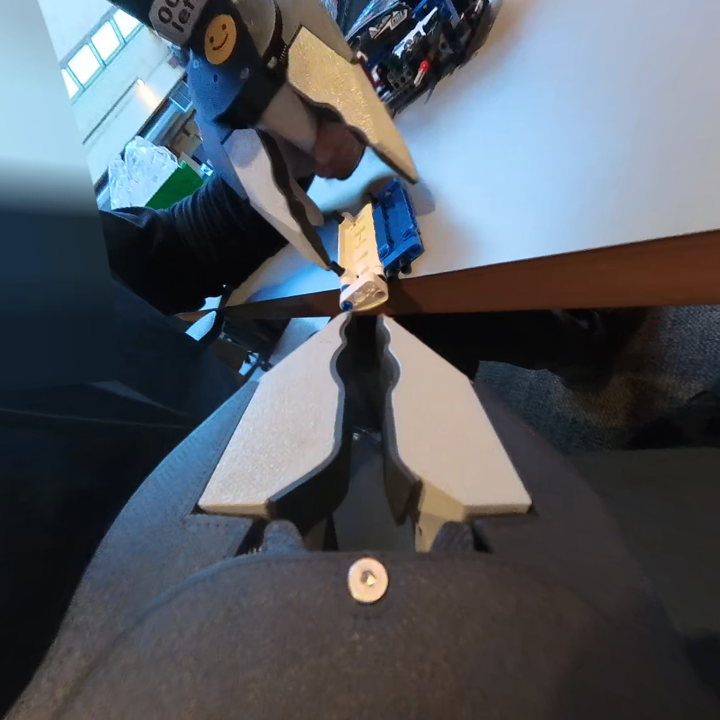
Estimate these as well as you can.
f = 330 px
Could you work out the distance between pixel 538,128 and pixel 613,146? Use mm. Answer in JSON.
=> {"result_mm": 47}
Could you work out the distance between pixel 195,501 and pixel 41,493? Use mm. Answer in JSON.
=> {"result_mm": 164}
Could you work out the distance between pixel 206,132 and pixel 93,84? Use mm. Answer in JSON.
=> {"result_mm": 6684}
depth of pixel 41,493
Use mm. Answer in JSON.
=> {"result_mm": 168}
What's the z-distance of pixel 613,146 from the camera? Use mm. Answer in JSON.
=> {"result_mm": 111}
